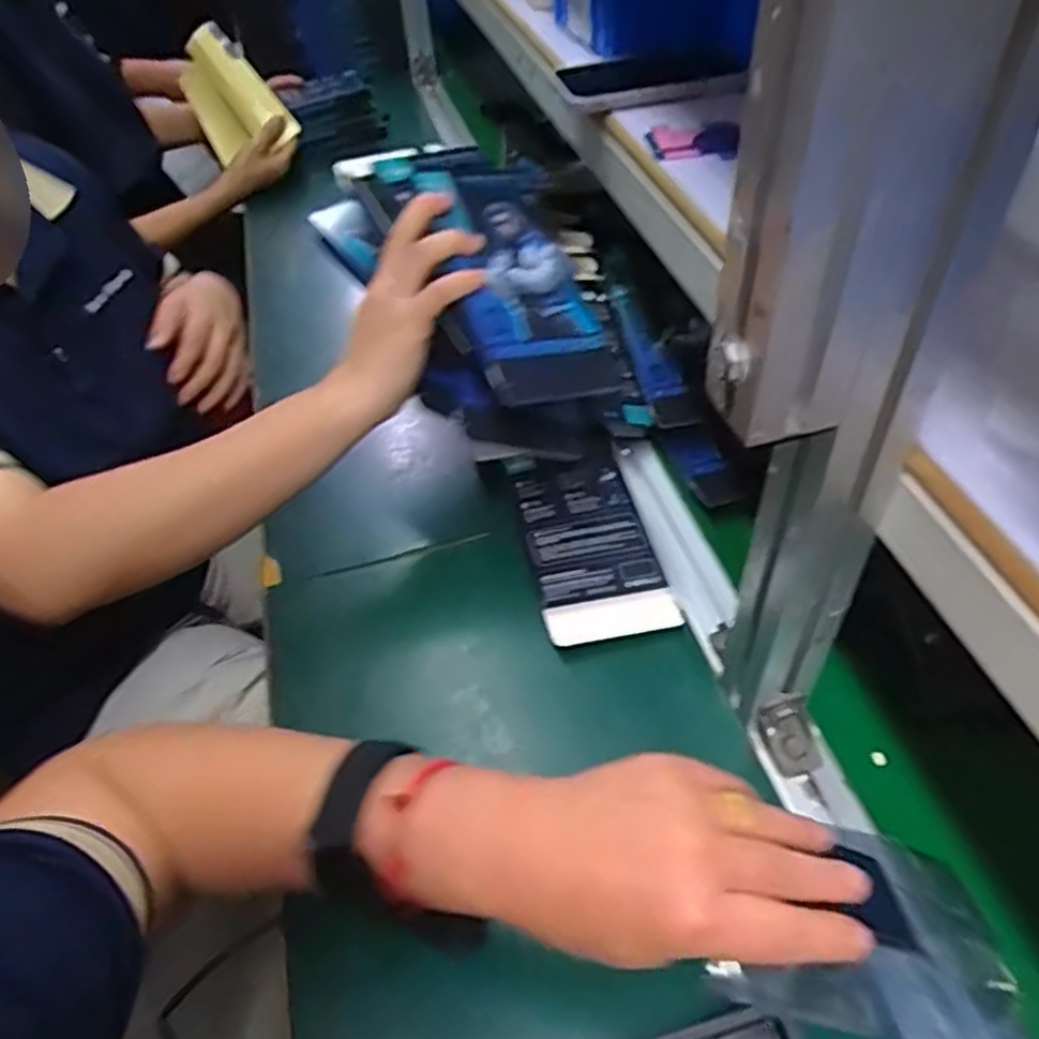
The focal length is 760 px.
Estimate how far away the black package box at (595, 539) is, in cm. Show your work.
Edge pixels: (571, 462), (615, 640)
True span ≈ 14.0 cm
Apparent span = √((615 − 571)² + (640 − 462)²) = 183 px
Depth = focal length × true span ÷ apparent span = 760 × 14.0 ÷ 183 = 58.1 cm
